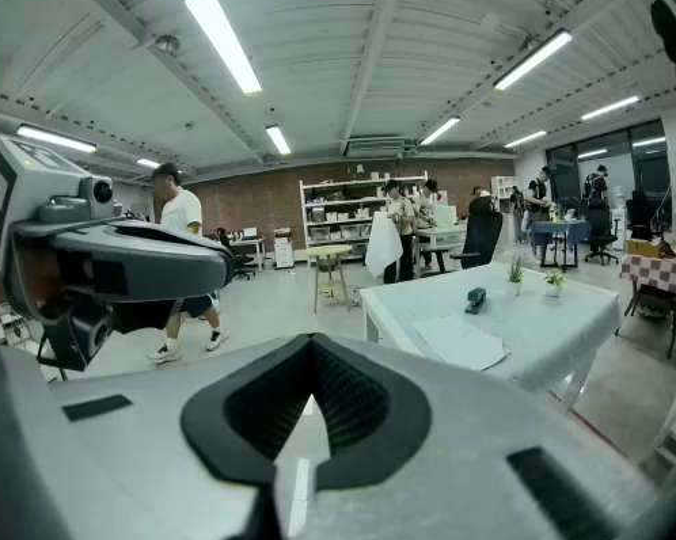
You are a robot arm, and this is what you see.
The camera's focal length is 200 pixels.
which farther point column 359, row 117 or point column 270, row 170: Point column 270, row 170.
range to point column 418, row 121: 3.4 m.
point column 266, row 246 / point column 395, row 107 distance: 4.0 m.
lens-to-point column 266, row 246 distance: 4.7 m.
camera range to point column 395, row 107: 2.9 m.
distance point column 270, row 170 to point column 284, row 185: 0.5 m.
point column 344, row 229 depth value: 4.6 m.
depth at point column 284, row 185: 4.6 m.
